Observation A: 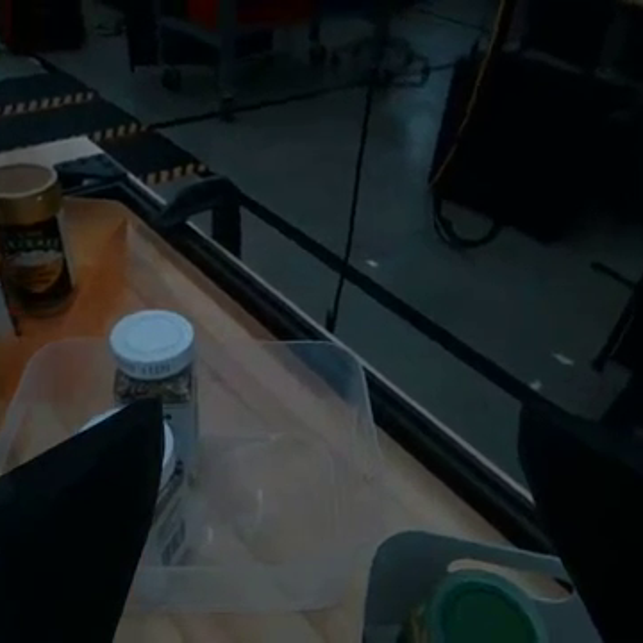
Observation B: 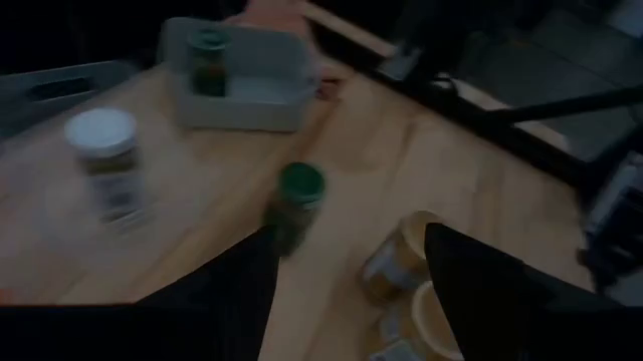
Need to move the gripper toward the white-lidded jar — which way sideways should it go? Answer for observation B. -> left
